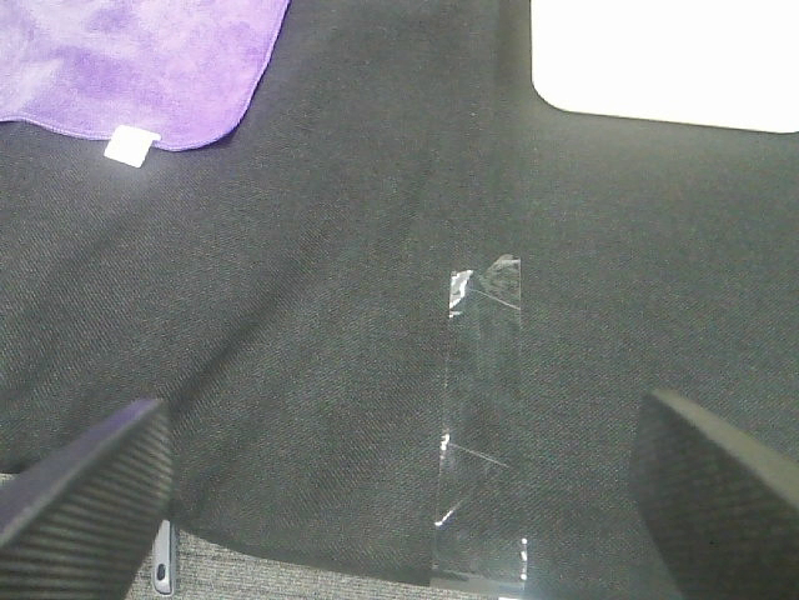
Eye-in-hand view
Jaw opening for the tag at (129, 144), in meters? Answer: I'd estimate 0.029 m.
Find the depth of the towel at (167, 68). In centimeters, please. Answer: I'd estimate 49.0 cm.
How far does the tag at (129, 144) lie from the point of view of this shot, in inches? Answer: Looks like 17.6 in.
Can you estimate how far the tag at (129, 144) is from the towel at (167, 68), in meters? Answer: Best guess: 0.082 m.
